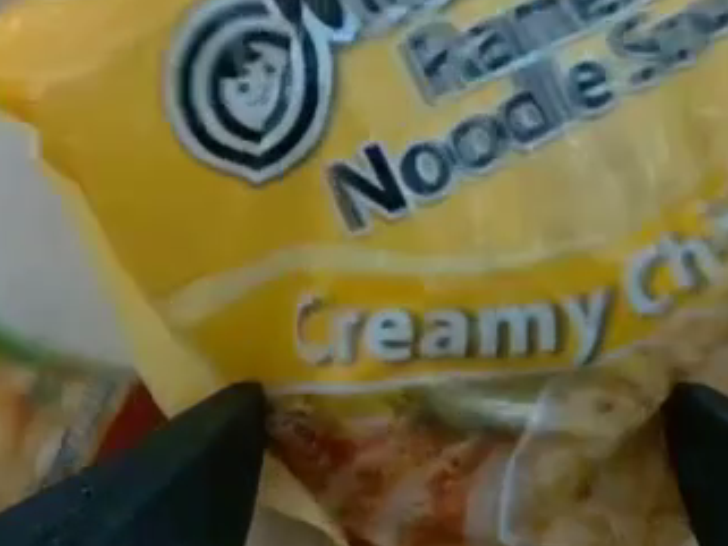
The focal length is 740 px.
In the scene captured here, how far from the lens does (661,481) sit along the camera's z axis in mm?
103

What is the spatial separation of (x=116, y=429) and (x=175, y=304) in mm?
24

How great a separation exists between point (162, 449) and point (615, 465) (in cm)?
6.1

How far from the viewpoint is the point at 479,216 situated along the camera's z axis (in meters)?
0.09

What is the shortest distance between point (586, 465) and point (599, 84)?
50 mm

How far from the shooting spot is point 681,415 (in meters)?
0.10

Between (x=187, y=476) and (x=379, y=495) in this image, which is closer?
(x=187, y=476)

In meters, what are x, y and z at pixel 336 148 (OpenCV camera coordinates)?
(-0.003, -0.015, 0.089)

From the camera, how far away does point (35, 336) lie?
0.446 ft

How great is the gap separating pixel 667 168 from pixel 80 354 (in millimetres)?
103

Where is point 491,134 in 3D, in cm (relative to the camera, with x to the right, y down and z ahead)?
(1.6, -1.7, 9.0)

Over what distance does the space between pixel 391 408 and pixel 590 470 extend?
0.03m

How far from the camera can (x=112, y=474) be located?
7.5 cm

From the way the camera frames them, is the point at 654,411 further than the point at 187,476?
Yes

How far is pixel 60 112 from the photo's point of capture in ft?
0.28

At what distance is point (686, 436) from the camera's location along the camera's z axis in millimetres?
98

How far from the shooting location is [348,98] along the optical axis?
8.8 centimetres

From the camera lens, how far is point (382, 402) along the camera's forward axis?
0.10 metres

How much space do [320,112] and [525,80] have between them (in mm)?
25

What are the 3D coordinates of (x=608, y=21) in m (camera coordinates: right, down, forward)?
(0.030, -0.031, 0.090)

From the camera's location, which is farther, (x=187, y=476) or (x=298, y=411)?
(x=298, y=411)
